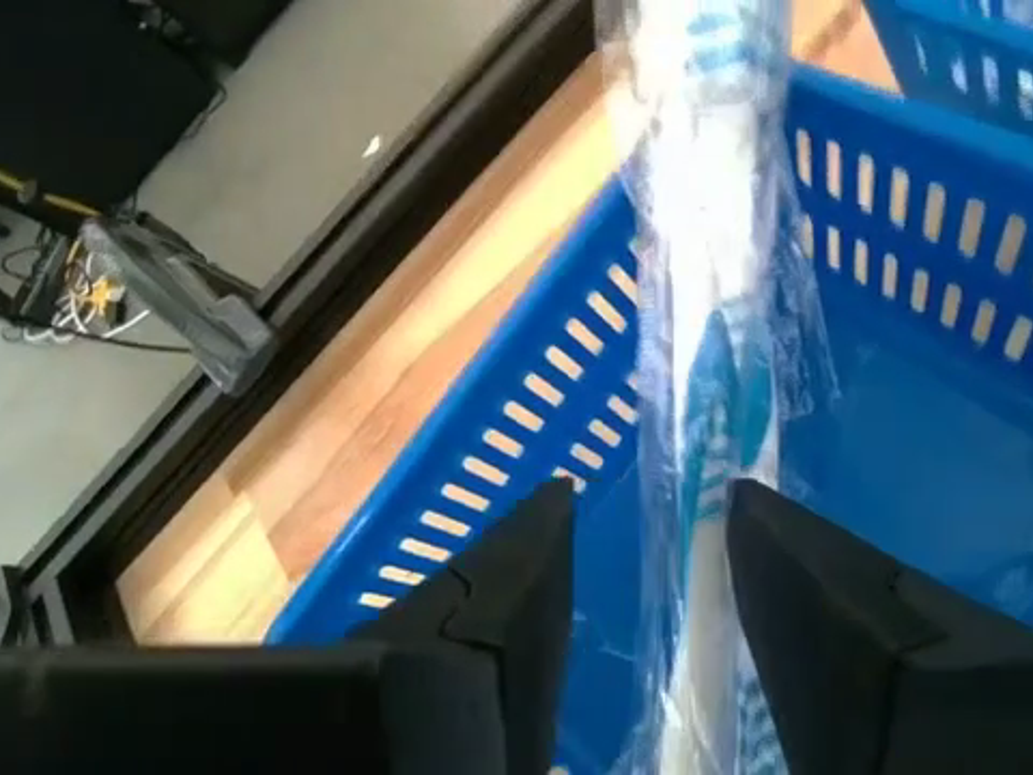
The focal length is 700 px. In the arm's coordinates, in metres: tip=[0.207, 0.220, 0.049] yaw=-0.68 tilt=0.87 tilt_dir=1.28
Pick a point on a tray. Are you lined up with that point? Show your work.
Tray: pixel (930, 537)
Spot straight below the gripper: (664, 522)
Error right in the picture ≈ 0.040 m
Error up in the picture ≈ 0.004 m
Picture right, in the arm's axes = (cos(yaw), sin(yaw)) = (cos(-0.68), sin(-0.68)) = (0.778, -0.629)
Picture up, in the arm's axes = (-sin(yaw), cos(yaw)) = (0.629, 0.778)
Move = error right * picture right + error up * picture up = 0.040 * (0.778, -0.629) + 0.004 * (0.629, 0.778) = (0.034, -0.022) m
Target = tip + move = (0.207, 0.220) + (0.034, -0.022) = (0.241, 0.198) m
Length of the move = sqrt(0.034^2 + (-0.022)^2) = 0.040 m
Lined up (within 0.02 m)? 0.040 >= 0.02, so no
